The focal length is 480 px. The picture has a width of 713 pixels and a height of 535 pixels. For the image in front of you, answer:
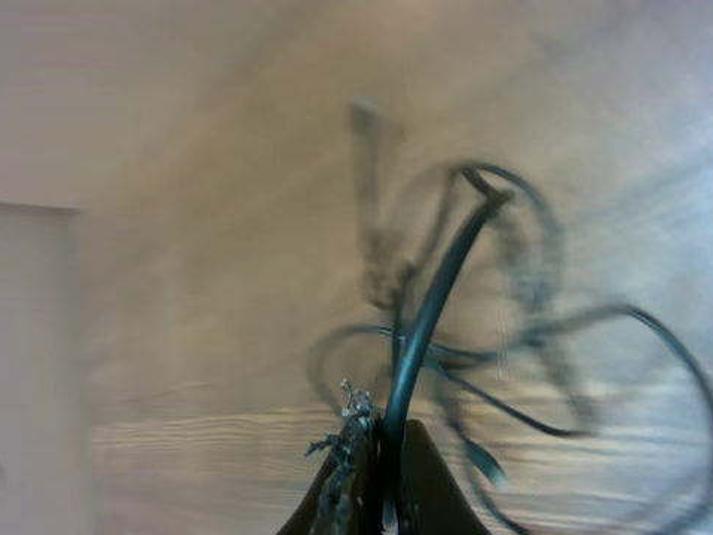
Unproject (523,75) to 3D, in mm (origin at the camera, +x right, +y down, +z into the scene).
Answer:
(104, -120, 291)

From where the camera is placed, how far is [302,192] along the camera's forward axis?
43.2cm

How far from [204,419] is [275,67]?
0.390 meters

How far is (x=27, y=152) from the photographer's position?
2.238 feet

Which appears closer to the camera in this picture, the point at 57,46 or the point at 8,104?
the point at 57,46

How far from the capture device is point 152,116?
0.602 m

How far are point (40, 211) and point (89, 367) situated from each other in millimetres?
307

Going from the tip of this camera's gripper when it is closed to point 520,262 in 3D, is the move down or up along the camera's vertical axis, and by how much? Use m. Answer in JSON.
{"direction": "up", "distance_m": 0.038}

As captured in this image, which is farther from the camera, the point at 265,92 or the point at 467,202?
the point at 265,92

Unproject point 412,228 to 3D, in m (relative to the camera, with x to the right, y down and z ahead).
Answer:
(0.042, -0.029, 0.355)

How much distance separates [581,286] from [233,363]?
1.209 ft

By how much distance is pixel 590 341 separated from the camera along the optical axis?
0.898 feet

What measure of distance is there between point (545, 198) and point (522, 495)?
194mm

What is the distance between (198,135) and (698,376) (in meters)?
0.503

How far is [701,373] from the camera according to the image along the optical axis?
0.236m

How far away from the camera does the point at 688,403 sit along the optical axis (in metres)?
0.241

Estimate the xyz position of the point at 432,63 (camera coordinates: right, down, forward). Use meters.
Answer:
(0.054, -0.144, 0.334)

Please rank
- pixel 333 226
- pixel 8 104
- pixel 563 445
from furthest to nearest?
pixel 8 104
pixel 333 226
pixel 563 445

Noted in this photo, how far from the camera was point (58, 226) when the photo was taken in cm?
83.3

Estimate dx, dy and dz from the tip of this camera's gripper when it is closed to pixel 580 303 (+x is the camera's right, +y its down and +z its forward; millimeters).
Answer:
(125, -13, 182)

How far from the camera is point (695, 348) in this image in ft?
0.779

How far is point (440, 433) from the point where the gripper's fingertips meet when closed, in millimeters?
274

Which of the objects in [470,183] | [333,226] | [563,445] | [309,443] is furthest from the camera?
[309,443]

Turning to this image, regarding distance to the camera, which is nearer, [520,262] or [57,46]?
[520,262]

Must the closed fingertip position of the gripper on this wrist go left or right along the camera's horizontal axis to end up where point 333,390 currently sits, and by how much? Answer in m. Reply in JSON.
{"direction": "left", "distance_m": 0.027}

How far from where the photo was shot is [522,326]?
302 millimetres

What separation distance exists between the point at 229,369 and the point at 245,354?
0.037 metres
